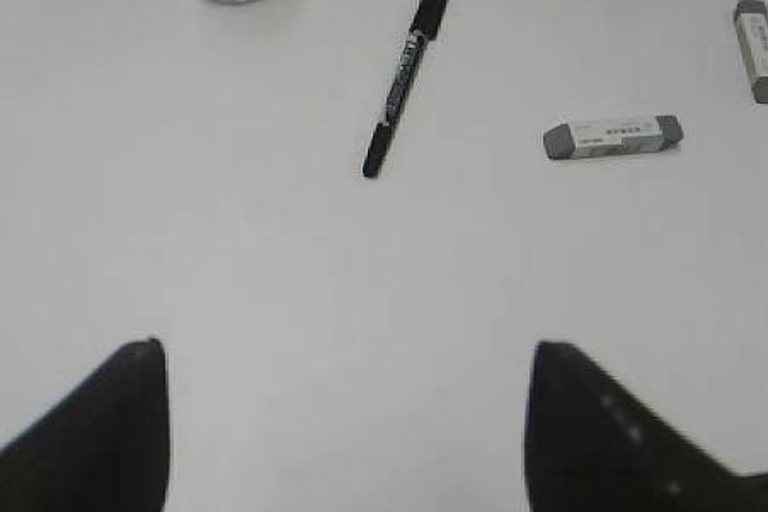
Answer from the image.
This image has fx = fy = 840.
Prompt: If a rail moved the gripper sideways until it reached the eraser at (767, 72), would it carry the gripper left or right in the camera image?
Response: right

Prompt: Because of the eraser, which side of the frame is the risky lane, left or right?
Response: right

